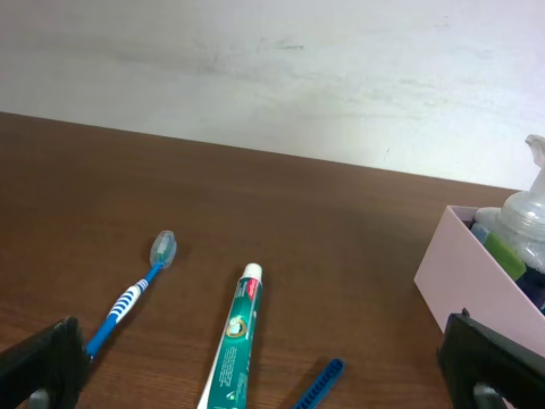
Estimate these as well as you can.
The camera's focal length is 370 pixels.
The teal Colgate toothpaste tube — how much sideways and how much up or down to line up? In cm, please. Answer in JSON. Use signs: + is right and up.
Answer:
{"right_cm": -2.6, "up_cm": -14.4}
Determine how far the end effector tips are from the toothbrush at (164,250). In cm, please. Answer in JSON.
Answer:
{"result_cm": 27.0}
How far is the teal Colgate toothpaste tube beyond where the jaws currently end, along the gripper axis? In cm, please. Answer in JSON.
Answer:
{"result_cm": 9.7}
